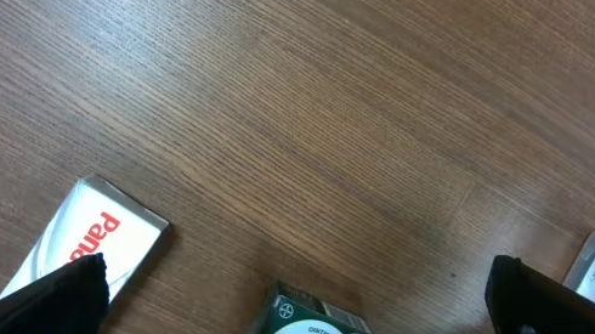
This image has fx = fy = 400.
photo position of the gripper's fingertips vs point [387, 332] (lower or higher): Higher
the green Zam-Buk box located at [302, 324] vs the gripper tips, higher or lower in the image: Lower
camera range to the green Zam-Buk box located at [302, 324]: 21.2 cm
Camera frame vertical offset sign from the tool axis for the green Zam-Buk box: Down
